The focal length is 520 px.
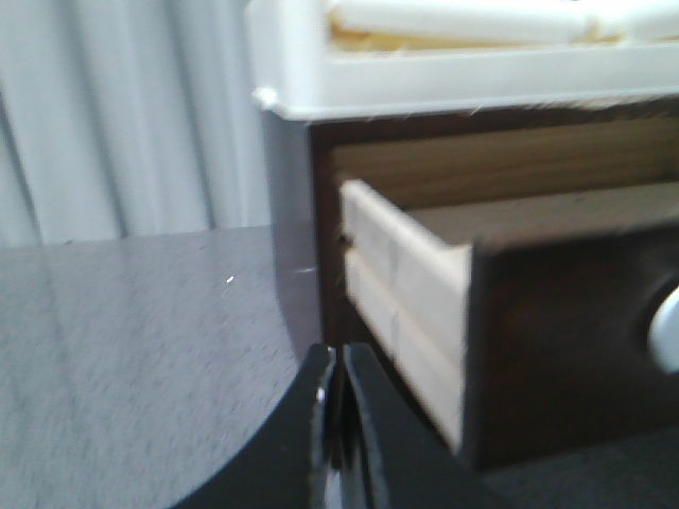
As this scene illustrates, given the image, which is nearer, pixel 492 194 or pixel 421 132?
pixel 421 132

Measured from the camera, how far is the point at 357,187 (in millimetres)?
249

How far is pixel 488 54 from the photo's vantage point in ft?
0.866

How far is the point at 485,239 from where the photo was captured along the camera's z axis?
5.32 inches

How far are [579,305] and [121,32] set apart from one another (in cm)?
64.9

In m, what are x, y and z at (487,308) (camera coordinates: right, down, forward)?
(0.039, 0.020, 0.138)

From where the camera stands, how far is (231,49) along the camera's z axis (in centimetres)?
67.0

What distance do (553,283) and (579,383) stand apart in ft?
0.121

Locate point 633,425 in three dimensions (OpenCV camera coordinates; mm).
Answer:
(94, 62, 169)

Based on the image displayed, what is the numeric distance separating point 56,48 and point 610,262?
0.678 m

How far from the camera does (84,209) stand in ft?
2.333

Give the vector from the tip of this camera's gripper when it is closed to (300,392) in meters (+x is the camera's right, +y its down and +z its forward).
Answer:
(-0.006, -0.006, -0.027)

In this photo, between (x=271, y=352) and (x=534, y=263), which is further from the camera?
(x=271, y=352)

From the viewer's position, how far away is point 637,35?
1.008ft

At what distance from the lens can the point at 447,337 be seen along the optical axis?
0.539 feet

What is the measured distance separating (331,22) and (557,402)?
0.190 meters

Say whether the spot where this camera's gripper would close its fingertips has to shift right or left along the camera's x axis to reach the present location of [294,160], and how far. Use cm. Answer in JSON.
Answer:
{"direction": "left", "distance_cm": 2.6}

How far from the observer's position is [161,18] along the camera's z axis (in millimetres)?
642

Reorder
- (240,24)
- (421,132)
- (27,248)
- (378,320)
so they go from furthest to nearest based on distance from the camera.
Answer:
(27,248)
(240,24)
(421,132)
(378,320)

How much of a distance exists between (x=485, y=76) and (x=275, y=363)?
0.897 ft

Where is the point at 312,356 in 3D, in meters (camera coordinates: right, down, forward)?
(-0.005, 0.025, 0.104)

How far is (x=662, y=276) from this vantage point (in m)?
0.153

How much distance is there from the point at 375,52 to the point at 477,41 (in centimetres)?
5.5

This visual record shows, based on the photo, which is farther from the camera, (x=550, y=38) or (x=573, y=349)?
(x=550, y=38)

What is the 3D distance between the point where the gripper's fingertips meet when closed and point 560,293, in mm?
68

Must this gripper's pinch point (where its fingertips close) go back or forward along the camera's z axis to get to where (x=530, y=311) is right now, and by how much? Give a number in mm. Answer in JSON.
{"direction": "forward", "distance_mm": 26}

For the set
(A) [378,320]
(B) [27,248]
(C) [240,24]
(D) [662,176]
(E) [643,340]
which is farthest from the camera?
(B) [27,248]
